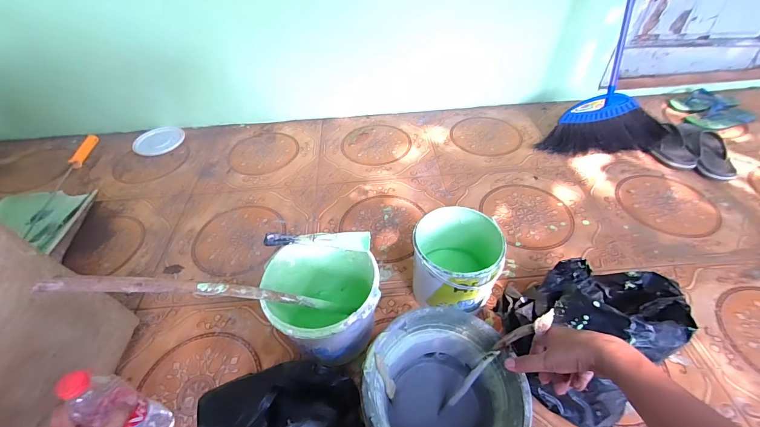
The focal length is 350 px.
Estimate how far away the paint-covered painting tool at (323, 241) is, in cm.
67.6
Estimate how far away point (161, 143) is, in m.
1.302
